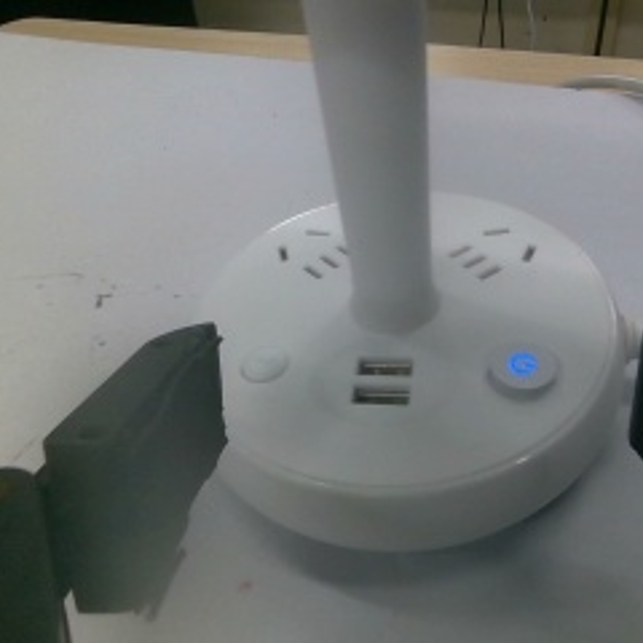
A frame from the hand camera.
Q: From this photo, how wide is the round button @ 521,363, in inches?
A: about 0.6 in
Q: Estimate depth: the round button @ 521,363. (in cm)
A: about 13.5 cm
